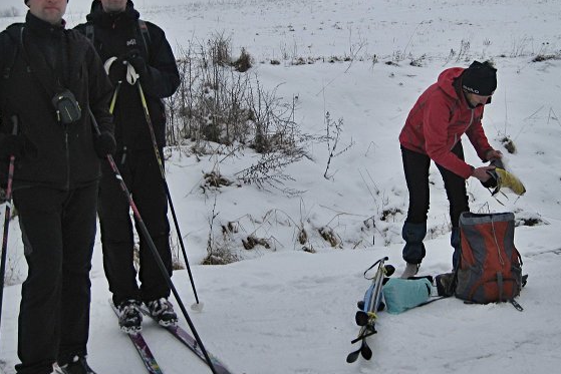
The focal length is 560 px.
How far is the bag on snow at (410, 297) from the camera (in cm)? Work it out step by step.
Endpoints: (382, 294), (432, 294)
True size ≈ 36.8 cm
Size in pixels = 432 - 382 = 50 px
Depth = focal length × true size / size in pixels = 560 × 36.8 / 50 = 412.2 cm
